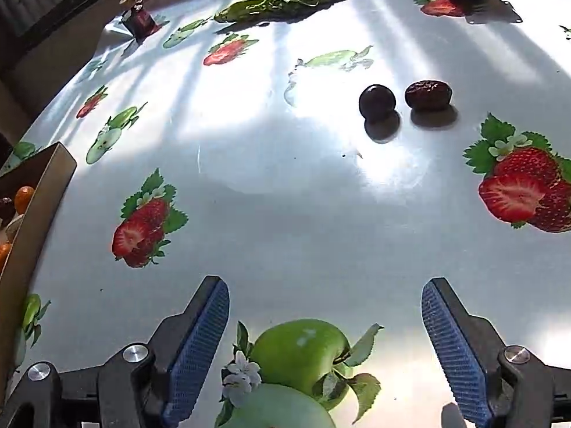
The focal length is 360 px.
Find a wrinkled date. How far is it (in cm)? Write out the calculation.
Position in the image: (428, 95)
Edges: (404, 97), (452, 97)
Size in the image = 452 - 404 = 48 px
Actual size ~ 3.2 cm
Depth = focal length * actual size / size in the image = 360 * 3.2 / 48 = 24.0 cm
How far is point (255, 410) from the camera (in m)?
0.14
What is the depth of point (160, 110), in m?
0.36
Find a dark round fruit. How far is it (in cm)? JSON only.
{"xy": [377, 101], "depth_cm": 23.3}
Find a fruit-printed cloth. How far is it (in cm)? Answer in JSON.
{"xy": [329, 194], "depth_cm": 21.4}
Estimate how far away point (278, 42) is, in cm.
37.5
